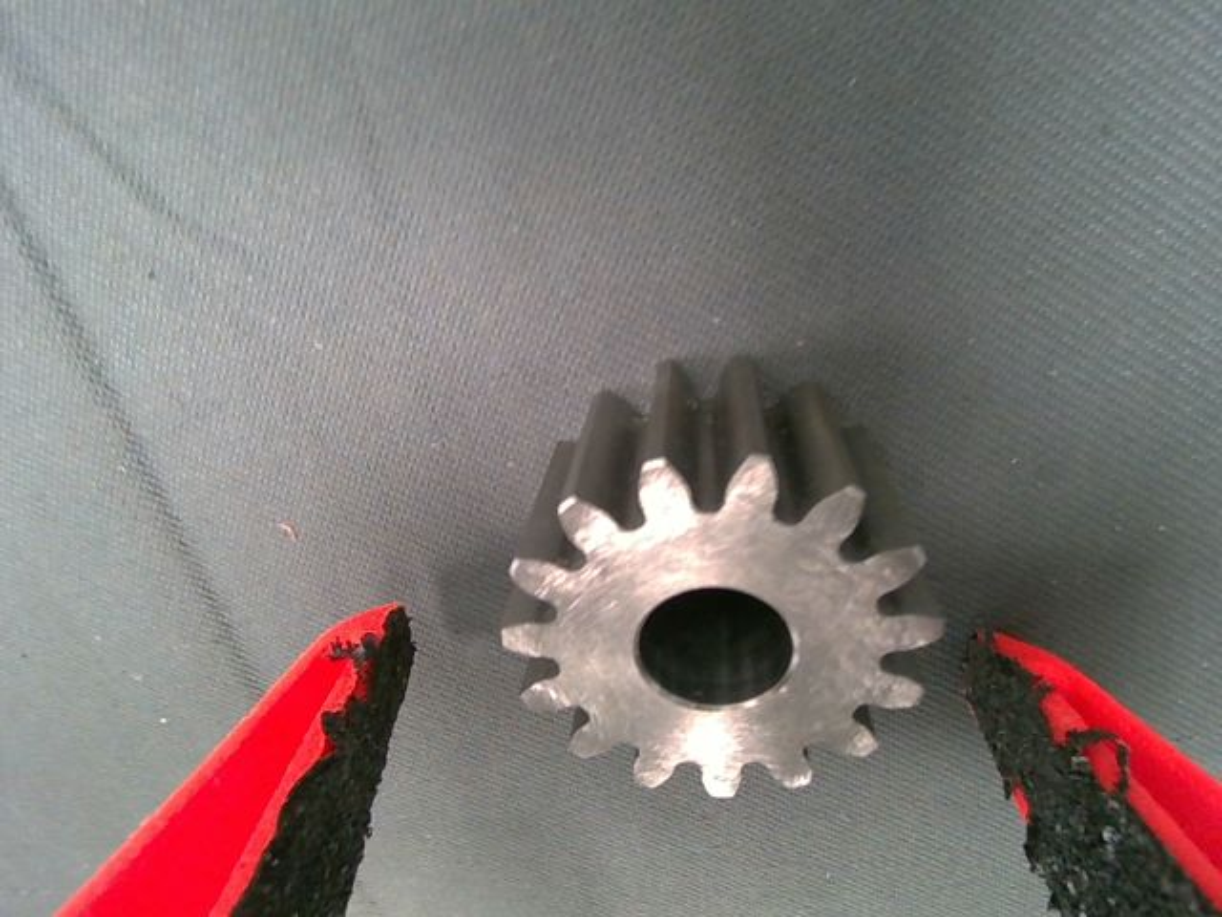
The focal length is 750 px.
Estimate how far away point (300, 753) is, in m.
0.069
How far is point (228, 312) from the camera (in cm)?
8.8
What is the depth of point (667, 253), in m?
0.081
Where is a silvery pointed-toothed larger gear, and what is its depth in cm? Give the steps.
Location: (715, 658)
Opposite edges: (588, 416), (807, 759)
Size in the image = sqrt((807 - 588)^2 + (759 - 416)^2) = 407 px
Real size: about 4.4 cm
Distance from the camera = focal length * real size / size in the image = 750 * 4.4 / 407 = 8.1 cm
